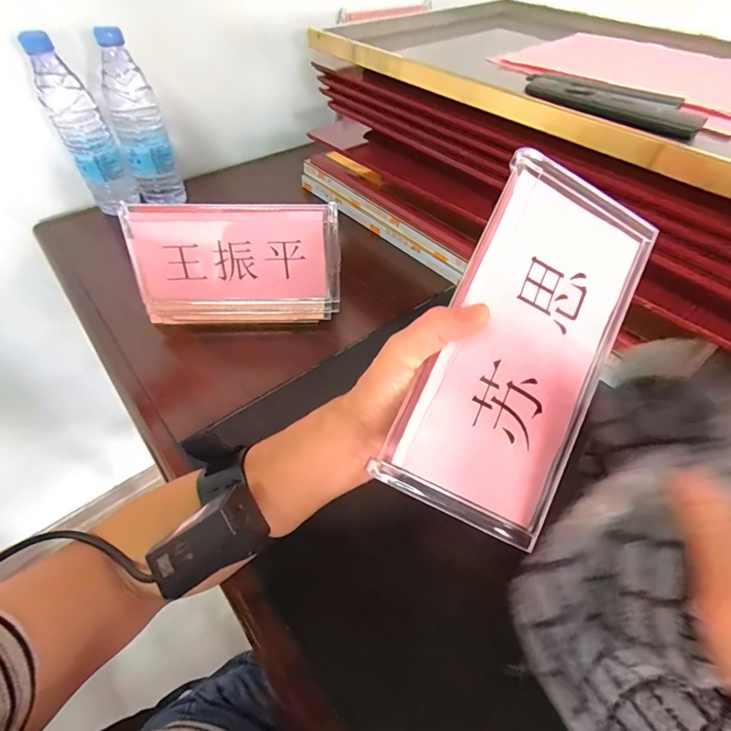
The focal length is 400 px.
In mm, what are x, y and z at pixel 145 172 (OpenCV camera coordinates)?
(-353, -310, 641)

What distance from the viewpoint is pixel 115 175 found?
0.67 meters

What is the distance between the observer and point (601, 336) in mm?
240

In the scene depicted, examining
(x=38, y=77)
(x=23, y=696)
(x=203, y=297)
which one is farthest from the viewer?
(x=38, y=77)

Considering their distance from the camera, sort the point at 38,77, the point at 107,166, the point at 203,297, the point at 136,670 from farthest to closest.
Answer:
1. the point at 136,670
2. the point at 107,166
3. the point at 38,77
4. the point at 203,297

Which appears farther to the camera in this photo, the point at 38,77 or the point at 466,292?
the point at 38,77

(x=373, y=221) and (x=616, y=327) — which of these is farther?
(x=373, y=221)

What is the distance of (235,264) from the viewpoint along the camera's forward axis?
0.43 metres

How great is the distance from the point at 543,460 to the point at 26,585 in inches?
12.34

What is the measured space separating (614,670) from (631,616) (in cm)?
6.4

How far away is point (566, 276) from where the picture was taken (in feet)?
0.79

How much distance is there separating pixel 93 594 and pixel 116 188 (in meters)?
0.69

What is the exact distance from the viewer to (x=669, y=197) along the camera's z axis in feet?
1.01

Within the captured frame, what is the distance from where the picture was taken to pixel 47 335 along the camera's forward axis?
729mm

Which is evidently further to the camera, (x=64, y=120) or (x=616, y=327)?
(x=64, y=120)

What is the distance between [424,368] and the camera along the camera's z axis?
0.22m

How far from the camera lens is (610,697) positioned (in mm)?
229

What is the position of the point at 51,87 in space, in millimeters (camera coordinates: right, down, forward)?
(-435, -385, 554)

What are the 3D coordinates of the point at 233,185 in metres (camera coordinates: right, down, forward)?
(-0.252, -0.343, 0.763)

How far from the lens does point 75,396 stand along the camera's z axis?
83.4cm

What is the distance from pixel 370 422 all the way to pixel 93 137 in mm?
685

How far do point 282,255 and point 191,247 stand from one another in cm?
9.6

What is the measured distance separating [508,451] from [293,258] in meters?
0.30
